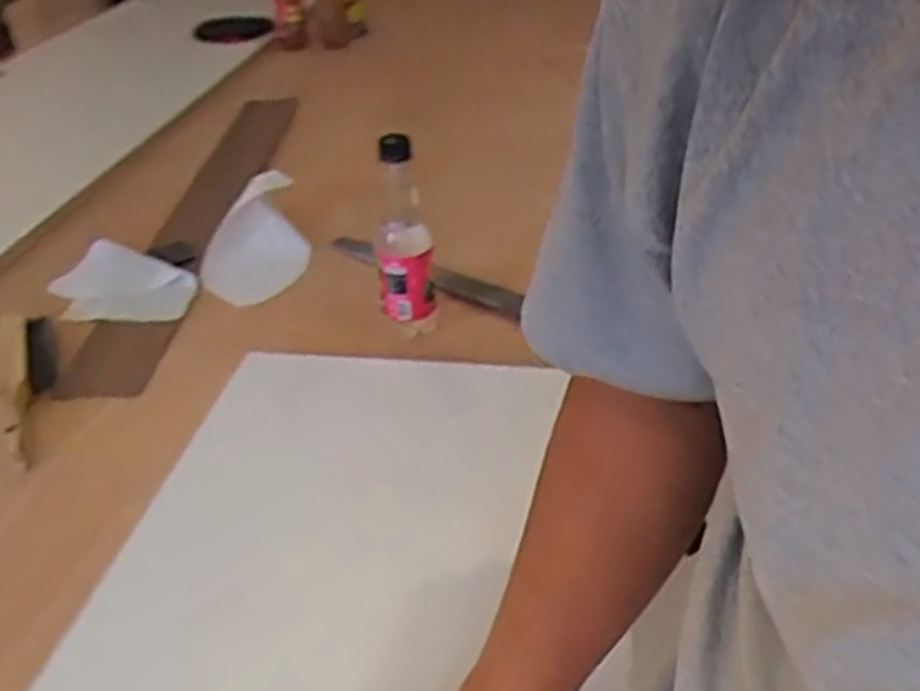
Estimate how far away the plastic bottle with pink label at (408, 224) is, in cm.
83.6
